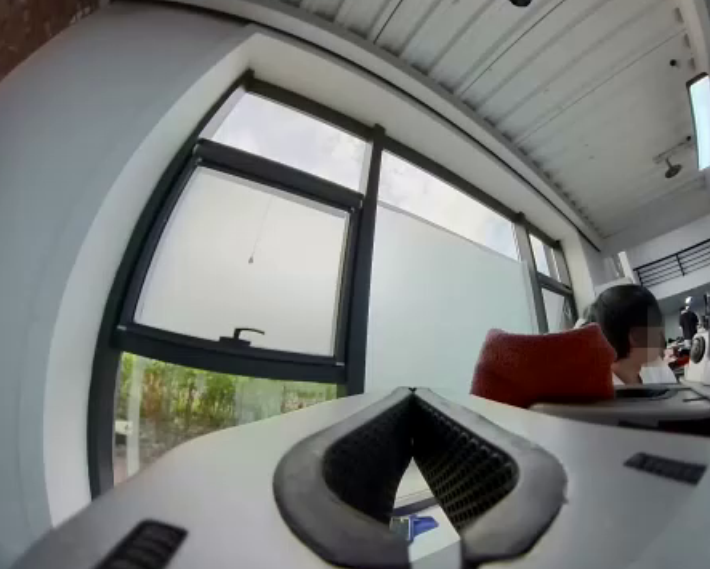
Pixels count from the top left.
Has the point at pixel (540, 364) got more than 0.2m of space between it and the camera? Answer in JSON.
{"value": false}
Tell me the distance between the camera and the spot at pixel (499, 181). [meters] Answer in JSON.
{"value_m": 1.82}
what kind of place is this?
it looks like an indoor workspace with tall windows and a high ceiling.
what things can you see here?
windows, a red chair back, a person, plants outside, a ceiling, black gripper fingers
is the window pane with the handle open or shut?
it looks shut
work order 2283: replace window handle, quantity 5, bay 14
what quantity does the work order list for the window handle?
the work order lists a quantity of 5 window handles.
